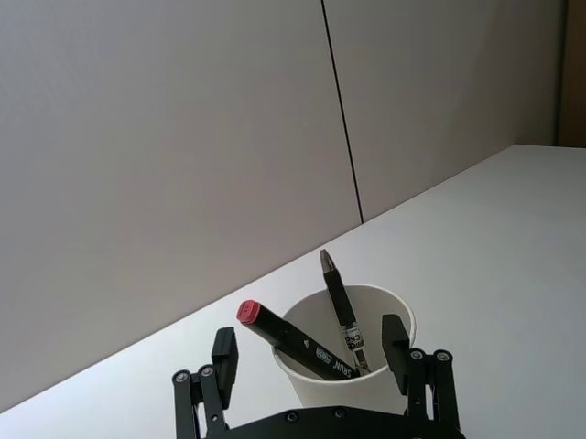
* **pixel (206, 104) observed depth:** 420 mm
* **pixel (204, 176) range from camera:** 437 mm
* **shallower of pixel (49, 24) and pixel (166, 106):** Pixel (49, 24)
